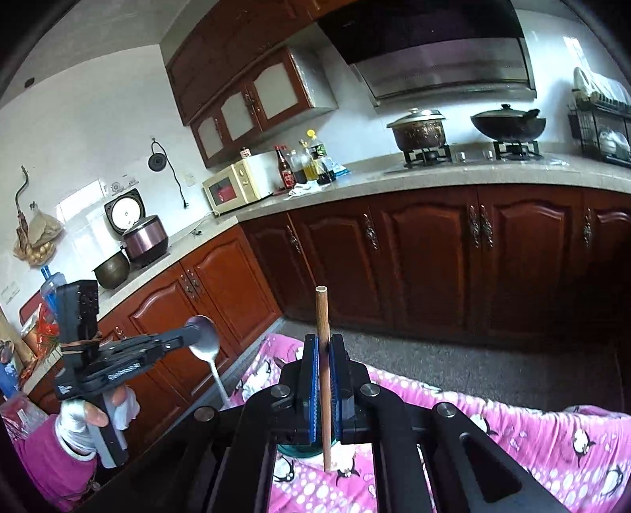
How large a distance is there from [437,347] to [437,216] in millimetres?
647

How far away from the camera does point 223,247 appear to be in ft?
4.176

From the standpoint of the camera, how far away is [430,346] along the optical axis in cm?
103.2

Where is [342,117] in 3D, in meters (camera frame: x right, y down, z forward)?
(0.154, -0.829, 1.280)

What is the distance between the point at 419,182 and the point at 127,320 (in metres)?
1.293

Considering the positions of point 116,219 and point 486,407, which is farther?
point 116,219

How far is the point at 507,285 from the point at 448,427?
910 mm

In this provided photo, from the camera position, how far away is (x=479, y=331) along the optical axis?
83.8 cm

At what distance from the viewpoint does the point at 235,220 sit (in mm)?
1327

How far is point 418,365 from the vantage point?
969mm

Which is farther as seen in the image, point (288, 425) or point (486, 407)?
point (486, 407)

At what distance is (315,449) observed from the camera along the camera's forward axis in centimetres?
24.2

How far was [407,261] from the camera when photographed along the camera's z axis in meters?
0.905

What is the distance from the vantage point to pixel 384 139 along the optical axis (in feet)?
3.999

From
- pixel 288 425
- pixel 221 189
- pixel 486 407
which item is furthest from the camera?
pixel 221 189

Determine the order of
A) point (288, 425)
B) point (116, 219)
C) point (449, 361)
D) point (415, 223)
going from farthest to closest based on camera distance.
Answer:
point (116, 219), point (449, 361), point (415, 223), point (288, 425)

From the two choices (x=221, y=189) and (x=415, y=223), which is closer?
(x=415, y=223)

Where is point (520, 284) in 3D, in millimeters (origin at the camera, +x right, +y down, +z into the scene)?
(735, 79, 649)

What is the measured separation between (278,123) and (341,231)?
0.744m

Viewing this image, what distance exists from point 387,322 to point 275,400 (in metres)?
1.140

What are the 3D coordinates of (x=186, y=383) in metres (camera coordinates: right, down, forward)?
(-0.694, 0.659, 1.049)

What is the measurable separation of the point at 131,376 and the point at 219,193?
163.0cm

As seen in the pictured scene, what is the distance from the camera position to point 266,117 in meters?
1.226
